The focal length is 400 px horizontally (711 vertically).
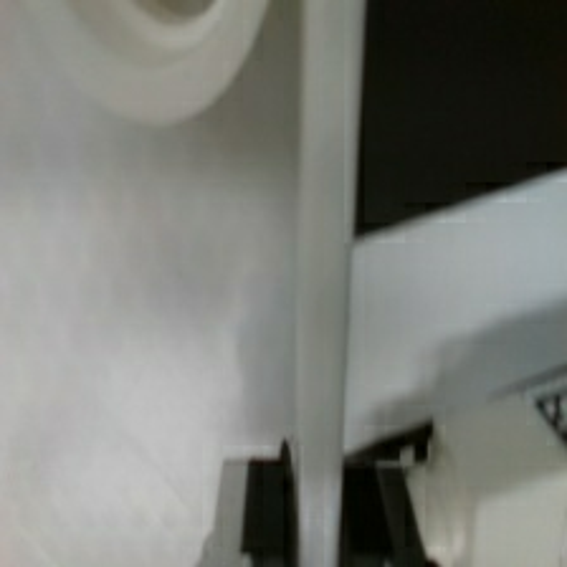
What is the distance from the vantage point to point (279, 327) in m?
0.130

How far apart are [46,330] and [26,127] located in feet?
0.116

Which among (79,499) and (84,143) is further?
(79,499)

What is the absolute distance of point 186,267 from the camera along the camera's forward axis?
0.124 meters

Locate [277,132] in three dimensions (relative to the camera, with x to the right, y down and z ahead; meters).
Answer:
(-0.003, -0.024, 0.118)

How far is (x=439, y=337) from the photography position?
0.155m

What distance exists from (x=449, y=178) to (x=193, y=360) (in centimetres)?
9.4

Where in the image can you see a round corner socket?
(178, 51)

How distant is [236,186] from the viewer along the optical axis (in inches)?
4.74

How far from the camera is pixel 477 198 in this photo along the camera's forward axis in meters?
0.144

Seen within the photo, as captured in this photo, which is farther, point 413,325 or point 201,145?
point 413,325

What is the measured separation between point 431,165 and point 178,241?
8.6cm

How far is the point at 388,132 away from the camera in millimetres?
132

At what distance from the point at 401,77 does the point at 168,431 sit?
10.1cm

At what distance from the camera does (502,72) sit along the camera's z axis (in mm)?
135

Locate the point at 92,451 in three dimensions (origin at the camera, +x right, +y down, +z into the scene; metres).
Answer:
(-0.065, 0.033, 0.134)

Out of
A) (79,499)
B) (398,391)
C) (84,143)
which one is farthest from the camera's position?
(398,391)

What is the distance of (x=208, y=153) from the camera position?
118 mm
